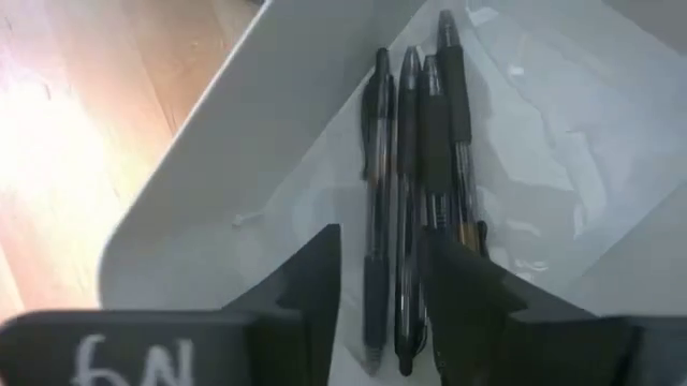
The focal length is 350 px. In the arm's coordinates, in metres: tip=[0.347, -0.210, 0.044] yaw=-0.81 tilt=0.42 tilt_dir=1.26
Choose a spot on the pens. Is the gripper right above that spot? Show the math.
Pens: at (409, 193)
Where the gripper would land: (387, 235)
Gap right in the image ≈ 0.009 m
Gap up in the image ≈ 0.019 m
Image right, in the arm's axes = (cos(yaw), sin(yaw)) = (cos(-0.81), sin(-0.81)) = (0.689, -0.724)
Image up, in the arm's axes = (-sin(yaw), cos(yaw)) = (0.724, 0.689)
Move = gap right · image right + gap up · image up = 0.009 · (0.689, -0.724) + 0.019 · (0.724, 0.689) = (0.020, 0.007) m
New position = tip + move = (0.347, -0.210) + (0.020, 0.007) = (0.367, -0.203) m
Distance to move = √(0.020² + 0.007²) = 0.021 m
Lined up (within 0.02 m)? 0.021 ≥ 0.02, so no
